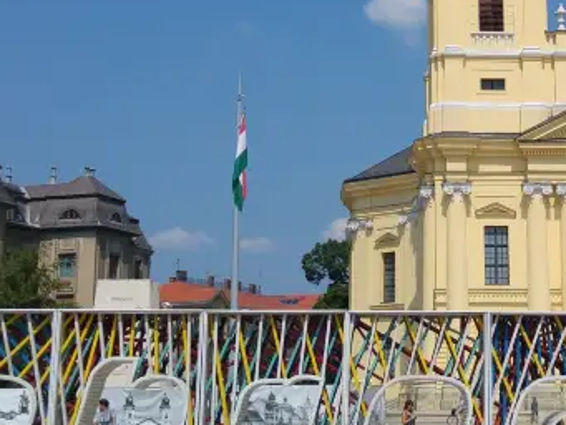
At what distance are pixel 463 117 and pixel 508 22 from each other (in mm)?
4740

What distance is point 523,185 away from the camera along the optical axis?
4858 centimetres

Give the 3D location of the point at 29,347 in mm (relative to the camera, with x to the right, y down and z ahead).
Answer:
(-3955, 2112, 18830)

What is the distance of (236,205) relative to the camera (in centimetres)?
2836

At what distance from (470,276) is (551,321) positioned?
99.5 ft

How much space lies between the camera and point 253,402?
1851 centimetres

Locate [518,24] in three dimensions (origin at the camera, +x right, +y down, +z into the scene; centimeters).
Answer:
(1030, -824, 4962)

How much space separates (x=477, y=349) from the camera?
61.4ft

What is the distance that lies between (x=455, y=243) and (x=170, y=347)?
31.0m

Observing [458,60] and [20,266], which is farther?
[20,266]

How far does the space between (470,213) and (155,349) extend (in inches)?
1249

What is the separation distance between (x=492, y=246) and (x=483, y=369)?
31375mm

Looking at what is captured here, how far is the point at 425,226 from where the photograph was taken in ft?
163

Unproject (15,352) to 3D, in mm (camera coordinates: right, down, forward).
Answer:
(-4156, 2185, 18823)

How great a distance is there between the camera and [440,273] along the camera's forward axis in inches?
1927

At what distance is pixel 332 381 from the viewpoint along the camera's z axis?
18679mm

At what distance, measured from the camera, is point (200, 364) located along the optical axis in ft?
60.8

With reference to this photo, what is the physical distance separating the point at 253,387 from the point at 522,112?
3369 centimetres

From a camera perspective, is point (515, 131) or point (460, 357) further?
point (515, 131)

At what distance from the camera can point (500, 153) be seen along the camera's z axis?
4889cm

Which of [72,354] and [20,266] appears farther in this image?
[20,266]

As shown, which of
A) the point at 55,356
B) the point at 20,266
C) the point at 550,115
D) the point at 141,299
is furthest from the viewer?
the point at 20,266

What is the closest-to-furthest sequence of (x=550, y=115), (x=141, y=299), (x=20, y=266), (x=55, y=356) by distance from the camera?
(x=55, y=356) < (x=141, y=299) < (x=550, y=115) < (x=20, y=266)
